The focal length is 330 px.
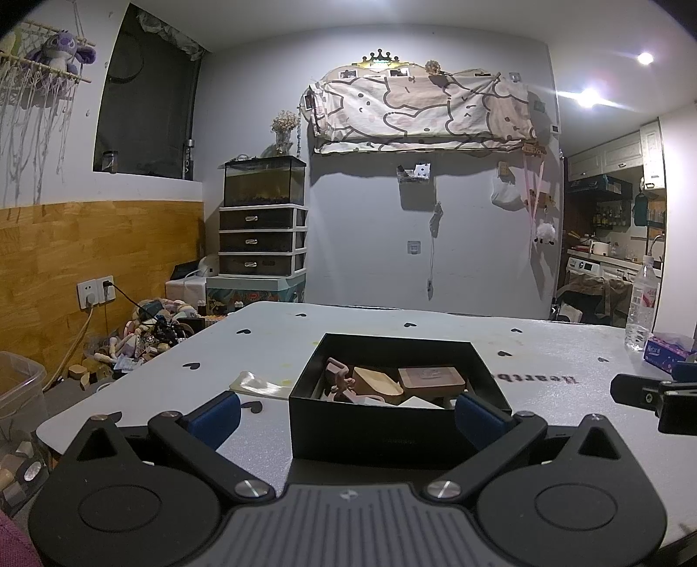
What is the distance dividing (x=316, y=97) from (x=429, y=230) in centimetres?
76.5

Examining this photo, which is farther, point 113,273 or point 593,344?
point 113,273

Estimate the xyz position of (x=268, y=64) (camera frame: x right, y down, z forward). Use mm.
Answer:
(-379, -1224, 1182)

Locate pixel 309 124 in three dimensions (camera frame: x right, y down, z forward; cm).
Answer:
(-16.8, -84.6, 123.2)

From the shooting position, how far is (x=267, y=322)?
2.242 feet

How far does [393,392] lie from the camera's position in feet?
1.18

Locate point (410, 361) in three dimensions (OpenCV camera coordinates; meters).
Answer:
(0.083, 0.057, 0.421)

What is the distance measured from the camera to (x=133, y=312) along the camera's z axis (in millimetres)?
1043

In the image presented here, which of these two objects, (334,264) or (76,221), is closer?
(76,221)

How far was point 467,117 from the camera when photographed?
1.08 metres

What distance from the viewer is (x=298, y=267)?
1.32 m

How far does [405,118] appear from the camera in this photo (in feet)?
3.73

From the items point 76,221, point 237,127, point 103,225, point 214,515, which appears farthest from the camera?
point 237,127

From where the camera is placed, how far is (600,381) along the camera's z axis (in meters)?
0.41

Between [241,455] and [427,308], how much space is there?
46.80 inches

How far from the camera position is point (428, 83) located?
1.08 m

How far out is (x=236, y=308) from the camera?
1184 millimetres

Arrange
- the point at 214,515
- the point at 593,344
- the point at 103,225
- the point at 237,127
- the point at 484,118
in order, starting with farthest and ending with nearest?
the point at 237,127, the point at 484,118, the point at 103,225, the point at 593,344, the point at 214,515

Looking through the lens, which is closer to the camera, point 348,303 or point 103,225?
point 103,225

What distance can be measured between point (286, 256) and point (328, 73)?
0.87m

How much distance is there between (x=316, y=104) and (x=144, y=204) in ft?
2.69

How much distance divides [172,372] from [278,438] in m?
0.23

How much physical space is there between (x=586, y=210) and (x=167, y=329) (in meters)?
3.87
